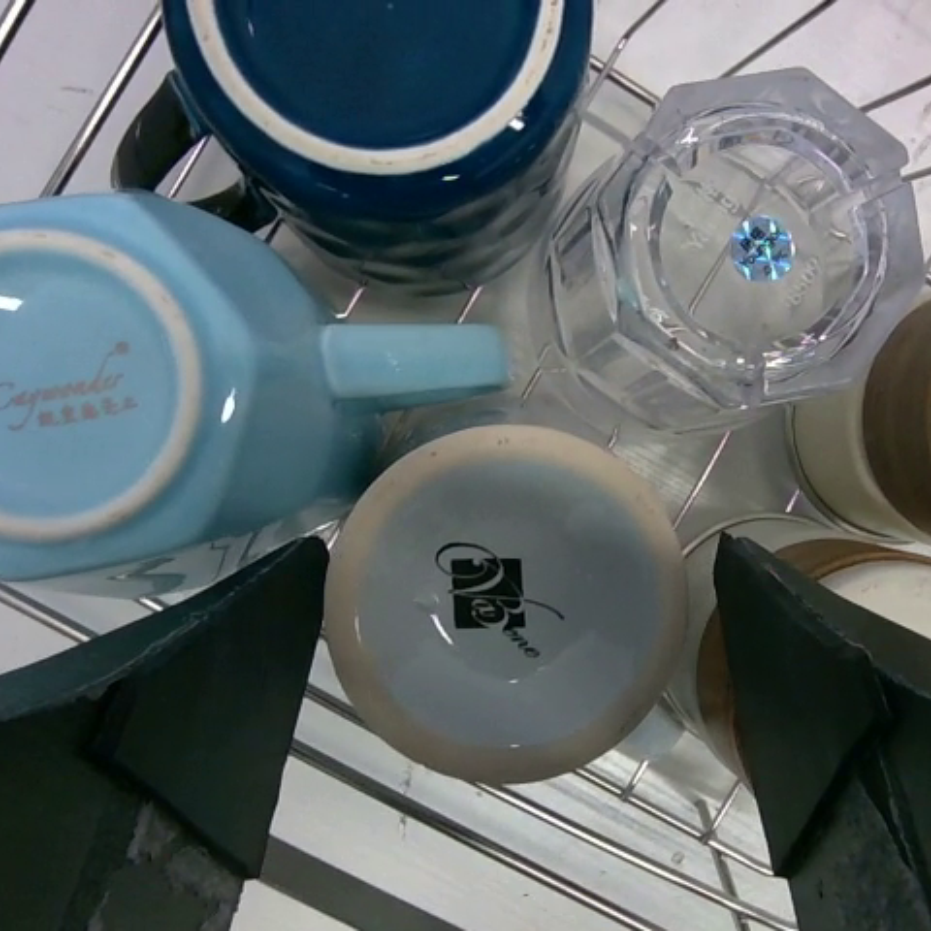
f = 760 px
Q1. What is the remaining forward travel for the fingers to reach the dark blue mug seen at (377, 86)? (in meters) A rough figure will do.
A1. 0.07 m

Q2. gap between jaw tips and the light blue octagonal mug seen at (88, 386)? (in meters) A rough figure will do.
A2. 0.08 m

Q3. Check whether the dark blue mug seen at (377, 86) lies right of the TCP. Answer yes or no.
A3. No

